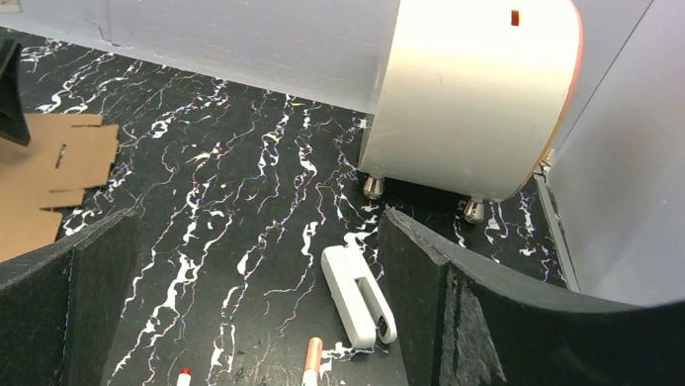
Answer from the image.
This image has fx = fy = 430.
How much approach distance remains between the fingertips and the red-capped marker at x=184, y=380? About 0.007m.
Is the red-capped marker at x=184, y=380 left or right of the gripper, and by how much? 0.068m left.
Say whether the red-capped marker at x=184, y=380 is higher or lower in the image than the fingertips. Lower.
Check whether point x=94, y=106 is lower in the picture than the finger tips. No.
